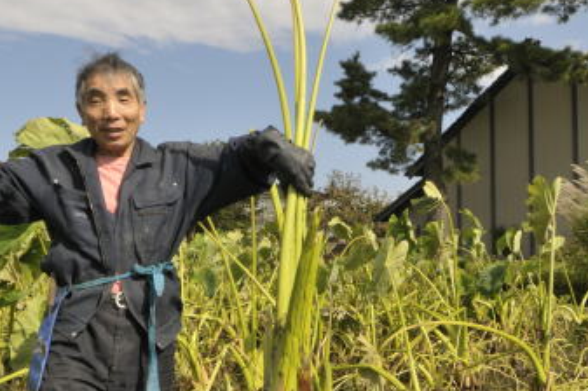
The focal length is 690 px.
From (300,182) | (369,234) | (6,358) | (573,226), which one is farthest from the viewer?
(573,226)

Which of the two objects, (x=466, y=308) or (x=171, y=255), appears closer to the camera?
(x=171, y=255)

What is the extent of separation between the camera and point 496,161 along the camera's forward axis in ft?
51.5

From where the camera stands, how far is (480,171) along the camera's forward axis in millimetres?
15821

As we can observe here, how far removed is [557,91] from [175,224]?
1447 cm

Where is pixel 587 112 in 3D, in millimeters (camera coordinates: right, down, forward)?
(5609, -1551, 14285)

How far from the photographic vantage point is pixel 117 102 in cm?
173

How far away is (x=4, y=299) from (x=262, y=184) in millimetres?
1024

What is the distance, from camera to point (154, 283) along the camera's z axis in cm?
163

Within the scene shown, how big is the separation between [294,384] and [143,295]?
1.43ft

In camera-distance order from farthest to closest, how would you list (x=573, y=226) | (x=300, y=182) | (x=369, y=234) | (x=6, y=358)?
(x=573, y=226) → (x=369, y=234) → (x=6, y=358) → (x=300, y=182)

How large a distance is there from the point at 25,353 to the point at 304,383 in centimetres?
102

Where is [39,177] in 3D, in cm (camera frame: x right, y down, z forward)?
(-64, -5, 171)

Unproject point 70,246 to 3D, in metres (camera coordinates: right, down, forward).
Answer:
(-0.55, 0.13, 1.66)

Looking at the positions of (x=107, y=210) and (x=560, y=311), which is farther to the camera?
(x=560, y=311)

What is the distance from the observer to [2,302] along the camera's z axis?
220 centimetres

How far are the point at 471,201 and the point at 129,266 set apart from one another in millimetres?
14880

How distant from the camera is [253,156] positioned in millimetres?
1735

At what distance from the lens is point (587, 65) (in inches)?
531

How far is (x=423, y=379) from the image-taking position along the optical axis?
9.48 ft

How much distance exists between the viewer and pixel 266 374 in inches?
58.0

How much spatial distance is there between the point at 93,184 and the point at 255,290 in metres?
1.10

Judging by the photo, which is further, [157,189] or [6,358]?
[6,358]
